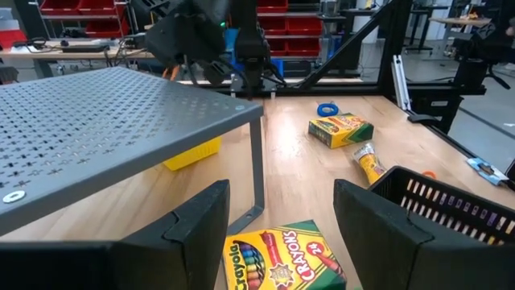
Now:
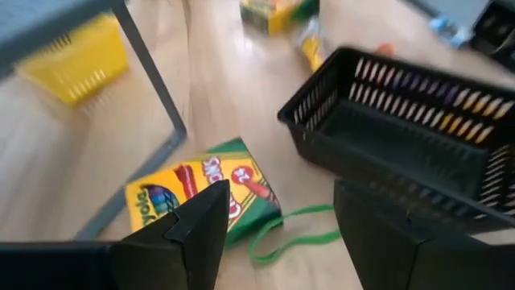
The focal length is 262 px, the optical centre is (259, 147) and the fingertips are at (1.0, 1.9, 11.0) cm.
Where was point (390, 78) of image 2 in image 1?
[437, 197]
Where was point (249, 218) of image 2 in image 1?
[321, 283]
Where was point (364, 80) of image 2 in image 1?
[413, 195]
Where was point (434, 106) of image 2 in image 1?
[476, 227]
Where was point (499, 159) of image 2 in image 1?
out of view
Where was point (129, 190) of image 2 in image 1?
[225, 242]
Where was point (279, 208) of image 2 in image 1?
[346, 280]
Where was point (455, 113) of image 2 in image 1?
[496, 236]
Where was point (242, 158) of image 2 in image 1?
[315, 235]
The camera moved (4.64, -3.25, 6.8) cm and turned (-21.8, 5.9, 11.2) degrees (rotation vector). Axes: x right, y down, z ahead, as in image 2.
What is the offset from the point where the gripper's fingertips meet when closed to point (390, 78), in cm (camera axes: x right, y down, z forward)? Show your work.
In image 1: (437, 197)
Lens distortion: small
Without the rotation = (437, 197) rotated by (21.8, -5.9, -11.2) degrees = (400, 65)
Disparity in y = 65 - 78 = -13 px
Pixels from centre = 65 - 147 = -82 px
Depth = (focal length * move down - pixels from centre * move ahead) / disparity = (262 * (-3.25) - (-82) * 6.8) / (-13) = (-851.5 - (-557.6)) / (-13) = -293.9 / (-13) = 22.6 cm
Right of the camera = (x - centre x) * depth / focal length = (390 - 259) * 22.6 / 262 = 11.3 cm
Down from the camera = (y - centre y) * depth / focal length = (78 - 147) * 22.6 / 262 = -6.0 cm
From the fingertips = (right, down, depth) - fingertips = (11.3, -6.0, 22.6) - (1.0, 1.9, 11.0) = (10.3, -7.9, 11.6) cm
Would the fingertips close on that exact spot? no
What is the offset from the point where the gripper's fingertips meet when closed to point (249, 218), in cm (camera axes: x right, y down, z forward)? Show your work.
In image 1: (321, 283)
Lens distortion: small
Without the rotation = (321, 283) rotated by (21.8, -5.9, -11.2) degrees = (301, 162)
Disparity in y = 162 - 218 = -56 px
Pixels from centre = 162 - 147 = 15 px
Depth = (focal length * move down - pixels from centre * move ahead) / disparity = (262 * (-3.25) - 15 * 6.8) / (-56) = (-851.5 - 102) / (-56) = -953.5 / (-56) = 17.0 cm
Right of the camera = (x - centre x) * depth / focal length = (249 - 259) * 17.0 / 262 = -0.6 cm
Down from the camera = (y - centre y) * depth / focal length = (218 - 147) * 17.0 / 262 = 4.6 cm
From the fingertips = (right, down, depth) - fingertips = (-0.6, 4.6, 17.0) - (1.0, 1.9, 11.0) = (-1.6, 2.7, 6.0) cm
Would the fingertips close on that exact spot? no
